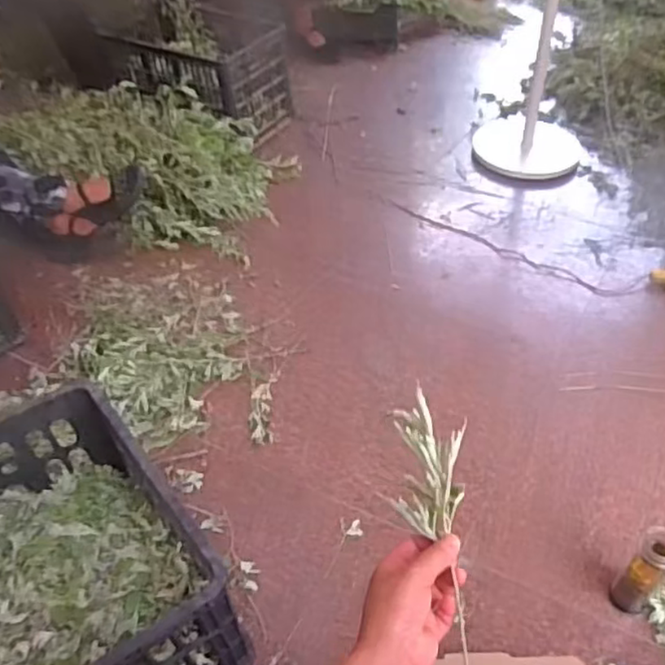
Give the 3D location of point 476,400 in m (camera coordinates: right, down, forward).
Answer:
(0.294, 0.140, 1.258)

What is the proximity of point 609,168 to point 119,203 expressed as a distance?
1.391 m

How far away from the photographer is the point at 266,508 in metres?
1.118

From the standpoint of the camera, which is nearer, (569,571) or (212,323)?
(569,571)

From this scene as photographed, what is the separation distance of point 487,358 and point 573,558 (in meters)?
0.474

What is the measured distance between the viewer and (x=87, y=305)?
144.2 centimetres

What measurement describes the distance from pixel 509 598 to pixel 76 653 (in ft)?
2.037

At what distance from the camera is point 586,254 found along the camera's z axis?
164.9 centimetres

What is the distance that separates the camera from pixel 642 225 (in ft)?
5.703

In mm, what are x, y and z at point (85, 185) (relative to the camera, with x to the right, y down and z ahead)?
(-531, -308, 1590)

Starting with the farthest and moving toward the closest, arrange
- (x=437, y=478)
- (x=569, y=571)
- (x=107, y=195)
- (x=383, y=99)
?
(x=383, y=99), (x=107, y=195), (x=569, y=571), (x=437, y=478)

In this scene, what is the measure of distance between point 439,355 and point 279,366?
335 mm

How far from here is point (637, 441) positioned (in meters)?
1.197

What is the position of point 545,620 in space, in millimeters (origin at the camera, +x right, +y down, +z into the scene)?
(337, 456, 925)

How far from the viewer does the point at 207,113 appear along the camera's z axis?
1839 millimetres

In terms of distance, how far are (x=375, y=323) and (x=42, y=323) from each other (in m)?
0.683

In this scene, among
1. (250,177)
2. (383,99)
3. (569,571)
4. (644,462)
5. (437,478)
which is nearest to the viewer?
(437,478)

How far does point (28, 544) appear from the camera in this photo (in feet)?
2.994

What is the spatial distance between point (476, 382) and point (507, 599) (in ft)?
1.528

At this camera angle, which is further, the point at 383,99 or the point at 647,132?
the point at 383,99

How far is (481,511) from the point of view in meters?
1.081

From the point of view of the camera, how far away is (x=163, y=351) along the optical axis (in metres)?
1.372

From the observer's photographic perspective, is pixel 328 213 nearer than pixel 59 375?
No
